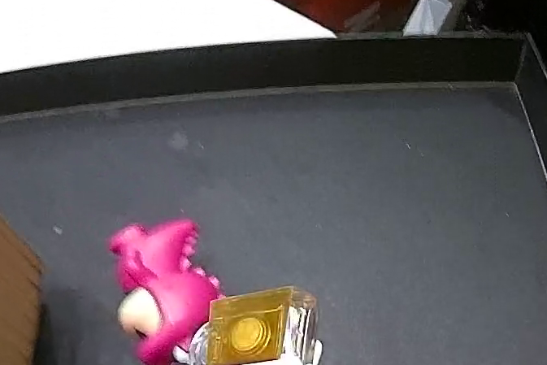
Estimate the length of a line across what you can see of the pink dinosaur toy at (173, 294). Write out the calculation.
Actual size: about 3.7 cm
Edges: (122, 302), (219, 287)
Apparent size = sqrt((219 - 122)^2 + (302 - 287)^2) = 98 px
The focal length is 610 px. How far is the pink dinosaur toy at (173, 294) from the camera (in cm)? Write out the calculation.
Distance from the camera = focal length * actual size / apparent size = 610 * 3.7 / 98 = 23.0 cm
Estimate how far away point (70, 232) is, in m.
0.27
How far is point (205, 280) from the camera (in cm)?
22.5
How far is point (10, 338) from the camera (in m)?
0.20
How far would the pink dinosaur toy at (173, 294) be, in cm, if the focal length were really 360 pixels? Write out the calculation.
Distance from the camera = focal length * actual size / apparent size = 360 * 3.7 / 98 = 13.6 cm
